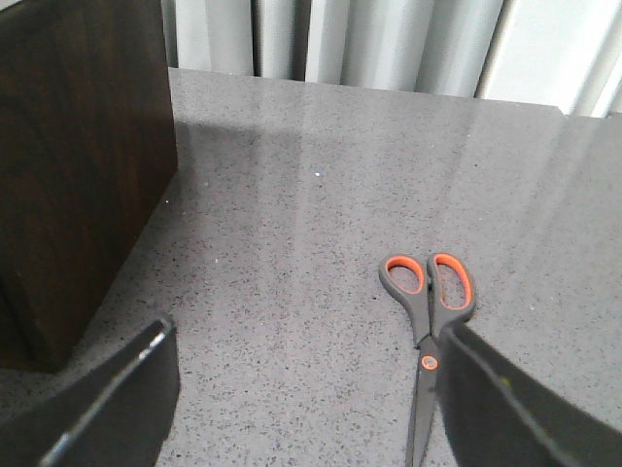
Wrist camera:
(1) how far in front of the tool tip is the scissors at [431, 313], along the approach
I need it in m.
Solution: 0.221 meters.
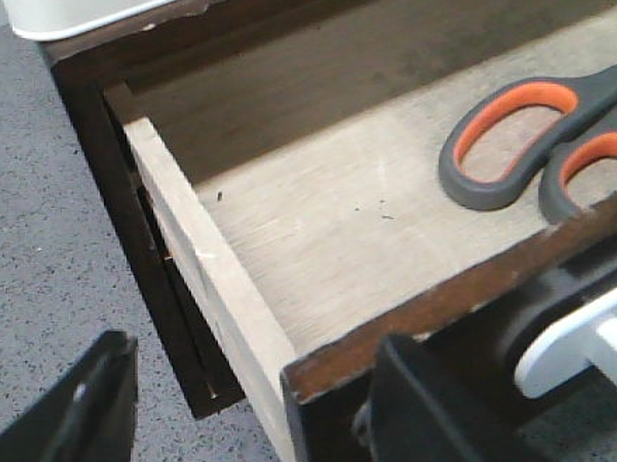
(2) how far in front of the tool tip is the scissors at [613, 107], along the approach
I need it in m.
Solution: 0.173 meters.
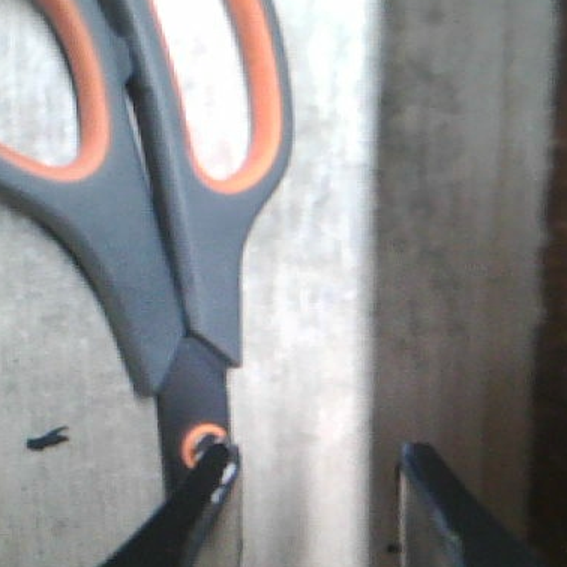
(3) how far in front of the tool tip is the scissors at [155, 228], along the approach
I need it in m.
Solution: 0.054 meters.
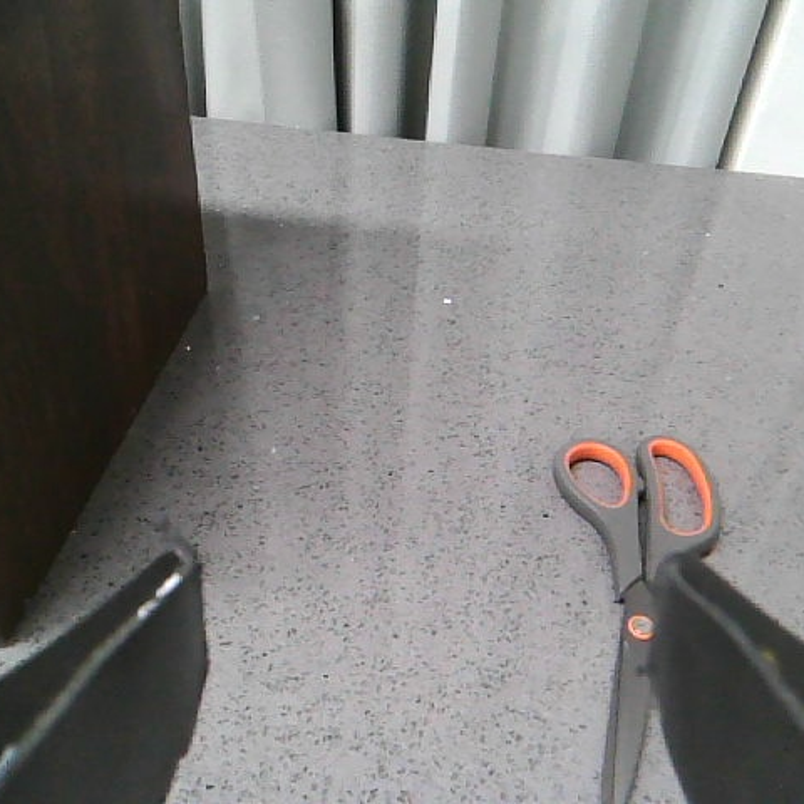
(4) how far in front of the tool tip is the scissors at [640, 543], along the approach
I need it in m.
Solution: 0.219 meters.
